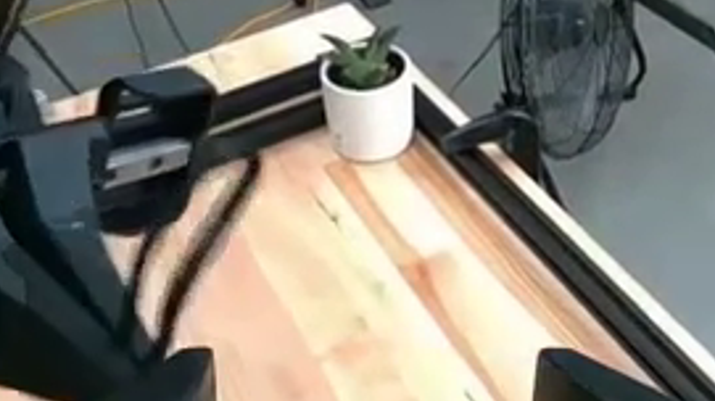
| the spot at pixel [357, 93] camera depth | 27.4in. |
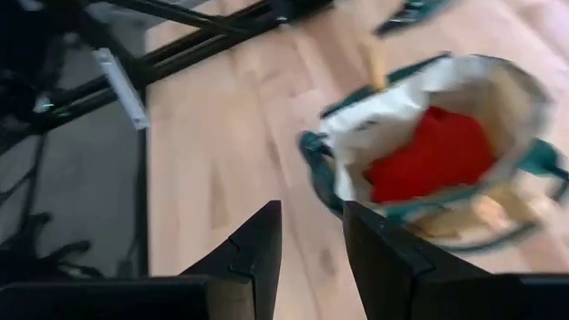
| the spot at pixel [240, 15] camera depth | 23.5in. |
